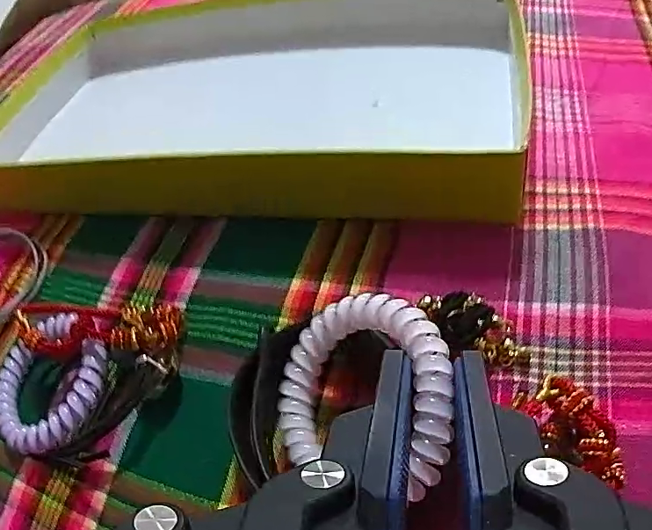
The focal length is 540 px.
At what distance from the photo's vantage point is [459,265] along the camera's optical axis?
174 millimetres

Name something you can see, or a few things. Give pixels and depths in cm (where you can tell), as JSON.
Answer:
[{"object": "white coil bracelet", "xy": [361, 347]}, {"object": "yellow box", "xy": [247, 189], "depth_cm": 19.6}]

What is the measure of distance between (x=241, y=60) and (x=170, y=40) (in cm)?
6.1

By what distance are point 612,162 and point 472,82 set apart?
82mm

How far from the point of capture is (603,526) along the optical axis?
0.201ft

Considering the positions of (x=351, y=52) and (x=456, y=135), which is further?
(x=351, y=52)

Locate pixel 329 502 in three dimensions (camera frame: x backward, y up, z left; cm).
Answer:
(-7.7, -3.6, 0.1)

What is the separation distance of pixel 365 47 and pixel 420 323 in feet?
0.649

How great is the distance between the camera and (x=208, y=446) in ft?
0.495

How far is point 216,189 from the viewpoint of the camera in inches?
7.84

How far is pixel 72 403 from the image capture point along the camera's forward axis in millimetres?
155

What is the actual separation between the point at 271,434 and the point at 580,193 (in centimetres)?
13.7

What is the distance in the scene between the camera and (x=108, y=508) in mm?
143

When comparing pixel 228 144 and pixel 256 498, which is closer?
pixel 256 498

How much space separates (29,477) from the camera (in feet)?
0.502

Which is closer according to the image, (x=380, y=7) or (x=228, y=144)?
(x=228, y=144)

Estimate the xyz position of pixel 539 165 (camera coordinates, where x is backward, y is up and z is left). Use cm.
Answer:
(-19.8, 3.9, -8.3)

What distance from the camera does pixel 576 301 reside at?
0.155 metres
